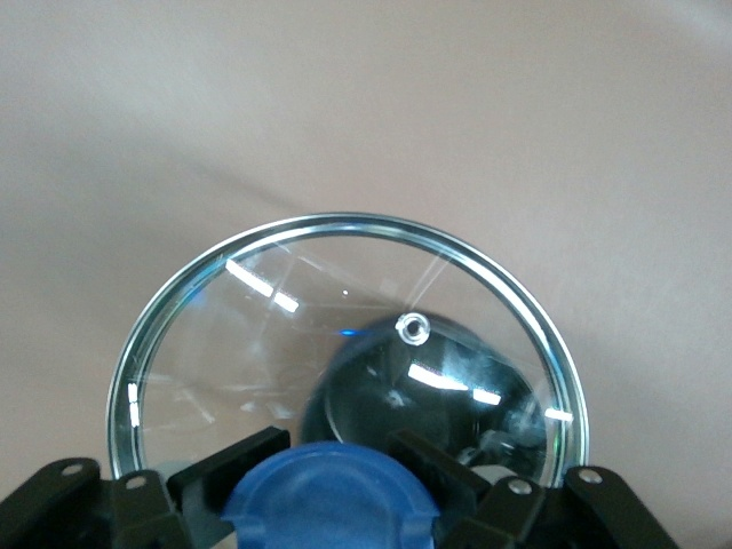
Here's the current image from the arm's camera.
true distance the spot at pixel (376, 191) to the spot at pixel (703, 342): 30.2 centimetres
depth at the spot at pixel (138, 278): 37.0 centimetres
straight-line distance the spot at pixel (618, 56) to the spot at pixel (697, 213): 14.0 centimetres
